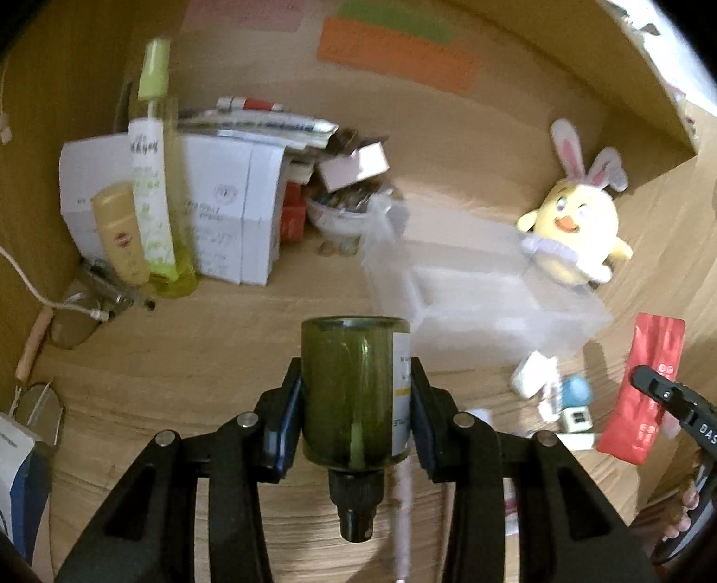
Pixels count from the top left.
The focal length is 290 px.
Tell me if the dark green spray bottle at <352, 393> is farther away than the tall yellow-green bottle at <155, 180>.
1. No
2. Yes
1
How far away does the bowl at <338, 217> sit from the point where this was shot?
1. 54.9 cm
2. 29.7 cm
2
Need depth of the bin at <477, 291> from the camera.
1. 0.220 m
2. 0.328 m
2
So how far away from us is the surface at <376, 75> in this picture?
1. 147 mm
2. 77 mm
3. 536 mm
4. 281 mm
4
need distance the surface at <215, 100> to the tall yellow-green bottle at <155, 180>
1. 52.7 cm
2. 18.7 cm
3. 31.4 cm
2
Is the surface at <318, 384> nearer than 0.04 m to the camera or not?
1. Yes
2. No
2
